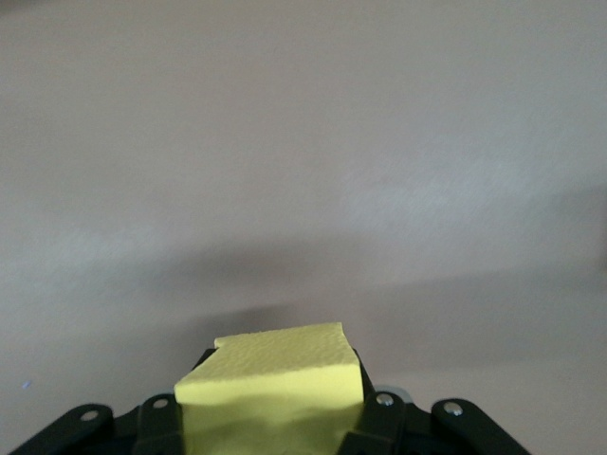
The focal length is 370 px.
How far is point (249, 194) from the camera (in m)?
0.283
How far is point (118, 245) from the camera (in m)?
0.292
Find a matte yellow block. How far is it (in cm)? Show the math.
Pixel: (277, 392)
Edges: (183, 407), (361, 384)
Size in pixels = √((361 − 183)² + (407 − 384)²) = 179 px
Actual size ≈ 5.8 cm
Depth = focal length × actual size ÷ size in pixels = 370 × 5.8 ÷ 179 = 12.0 cm
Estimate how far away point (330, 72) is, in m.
0.277
